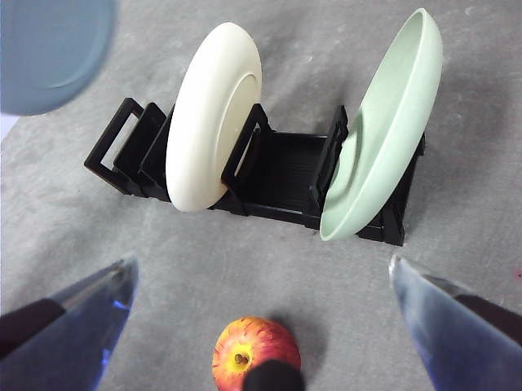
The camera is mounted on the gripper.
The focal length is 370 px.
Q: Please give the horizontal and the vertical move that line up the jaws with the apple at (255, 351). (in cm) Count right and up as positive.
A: -0.9, -15.2
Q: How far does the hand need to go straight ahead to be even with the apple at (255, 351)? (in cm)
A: 11.4
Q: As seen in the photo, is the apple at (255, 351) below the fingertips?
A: yes
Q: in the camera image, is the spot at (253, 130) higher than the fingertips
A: yes
